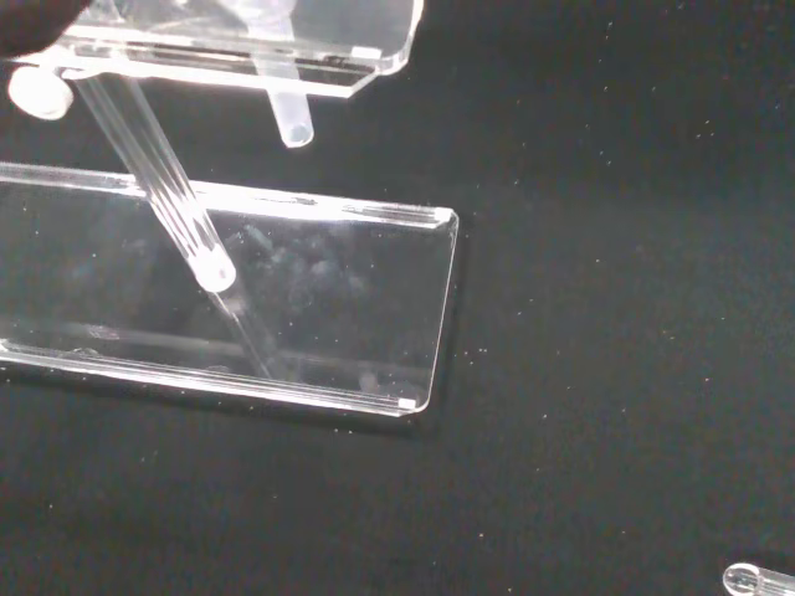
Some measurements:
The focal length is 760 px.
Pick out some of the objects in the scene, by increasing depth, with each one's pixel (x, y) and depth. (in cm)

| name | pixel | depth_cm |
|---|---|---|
| translucent plastic tube | [267, 19] | 14.9 |
| translucent plastic tube | [118, 104] | 22.7 |

